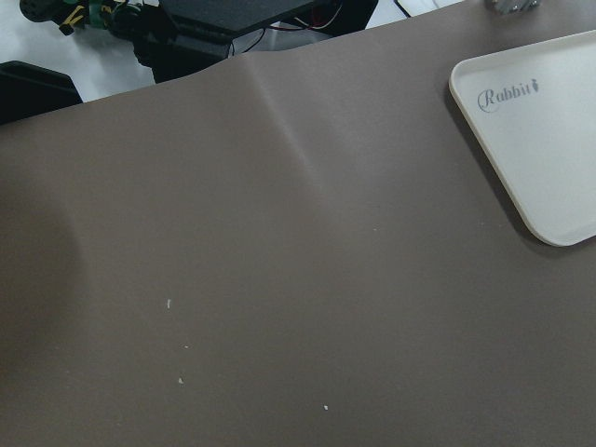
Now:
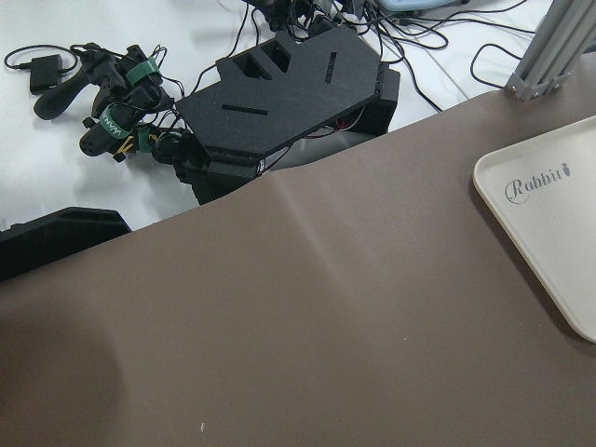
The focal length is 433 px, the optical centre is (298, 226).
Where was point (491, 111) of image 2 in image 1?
[469, 20]
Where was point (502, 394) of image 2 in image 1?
[460, 285]
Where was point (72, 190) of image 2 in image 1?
hidden
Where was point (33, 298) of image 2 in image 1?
out of view
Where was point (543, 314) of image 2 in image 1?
[502, 216]
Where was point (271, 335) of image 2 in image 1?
[240, 219]
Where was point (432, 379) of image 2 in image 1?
[397, 268]
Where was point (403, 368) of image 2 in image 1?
[370, 257]
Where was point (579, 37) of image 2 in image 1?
out of view
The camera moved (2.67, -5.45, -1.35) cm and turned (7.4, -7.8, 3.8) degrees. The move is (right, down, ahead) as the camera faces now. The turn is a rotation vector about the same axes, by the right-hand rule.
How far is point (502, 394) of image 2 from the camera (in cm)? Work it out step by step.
Match in image 1: (460, 285)
Lens distortion: small
With the camera's turn undone = (460, 285) rotated by (-7.4, 7.8, -3.8) degrees = (543, 335)
Parallax in y = 335 − 394 = -59 px
Pixels from centre = 335 − 226 = 109 px
Depth = (focal length × move down − pixels from centre × move ahead) / parallax = (433 × (-5.45) − 109 × (-1.35)) / (-59) = (-2359.85 − (-147.15)) / (-59) = -2212.7 / (-59) = 37.5 cm
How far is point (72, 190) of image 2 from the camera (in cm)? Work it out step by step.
Match in image 1: hidden, so can't triangulate
Depth ≈ 58.5 cm
